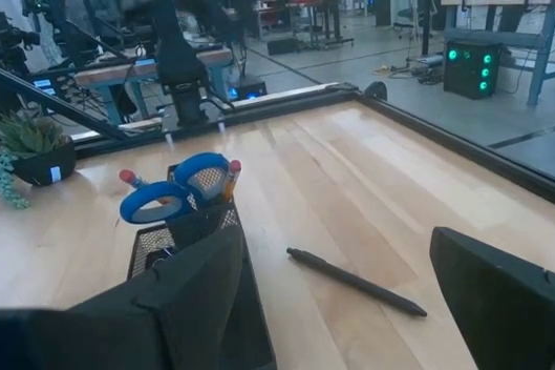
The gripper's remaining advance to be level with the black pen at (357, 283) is 160 millimeters.
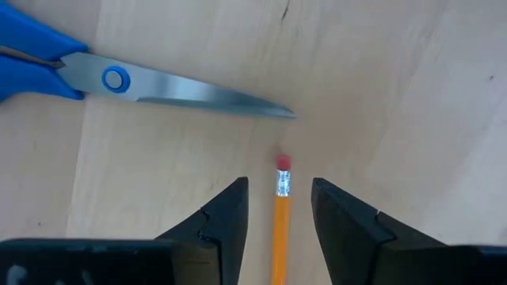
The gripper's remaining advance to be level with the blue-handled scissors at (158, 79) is 16 millimeters.
